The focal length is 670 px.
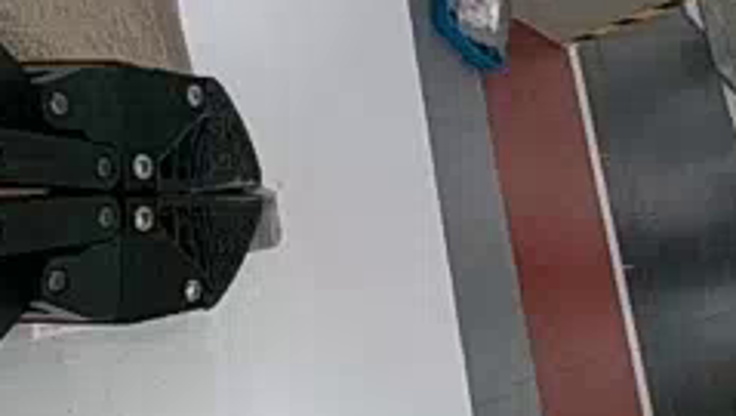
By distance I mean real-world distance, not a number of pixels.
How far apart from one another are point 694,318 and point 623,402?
124.3 centimetres

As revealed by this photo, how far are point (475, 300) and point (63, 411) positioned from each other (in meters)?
1.750

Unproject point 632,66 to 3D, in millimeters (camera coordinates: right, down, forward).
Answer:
(1569, -842, 3752)

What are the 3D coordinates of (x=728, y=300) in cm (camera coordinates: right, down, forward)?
(239.3, 62.5, 413.7)

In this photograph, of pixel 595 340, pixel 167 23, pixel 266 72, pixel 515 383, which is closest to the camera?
pixel 167 23

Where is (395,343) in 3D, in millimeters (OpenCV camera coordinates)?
(17, 75, 377)

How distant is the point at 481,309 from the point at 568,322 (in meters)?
0.590

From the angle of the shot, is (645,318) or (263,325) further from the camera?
(645,318)

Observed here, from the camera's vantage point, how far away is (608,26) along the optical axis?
265.5cm

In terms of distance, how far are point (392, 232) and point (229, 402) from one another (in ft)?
0.467

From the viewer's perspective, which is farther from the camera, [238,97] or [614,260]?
[614,260]

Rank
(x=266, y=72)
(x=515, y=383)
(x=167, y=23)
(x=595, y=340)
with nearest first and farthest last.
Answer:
(x=167, y=23), (x=266, y=72), (x=515, y=383), (x=595, y=340)

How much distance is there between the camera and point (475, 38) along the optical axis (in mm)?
2079

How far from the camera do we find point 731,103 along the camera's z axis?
5.985 meters

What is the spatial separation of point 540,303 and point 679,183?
7.140ft

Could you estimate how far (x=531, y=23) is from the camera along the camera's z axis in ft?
8.425

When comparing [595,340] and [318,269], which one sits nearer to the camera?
[318,269]

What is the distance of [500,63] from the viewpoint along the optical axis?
7.102ft

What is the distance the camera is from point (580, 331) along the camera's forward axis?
243.0 centimetres

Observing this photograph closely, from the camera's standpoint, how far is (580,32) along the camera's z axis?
2699 mm

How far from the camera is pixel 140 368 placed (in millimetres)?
272

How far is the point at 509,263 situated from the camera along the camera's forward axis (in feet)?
7.017

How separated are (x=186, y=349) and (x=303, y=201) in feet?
0.321
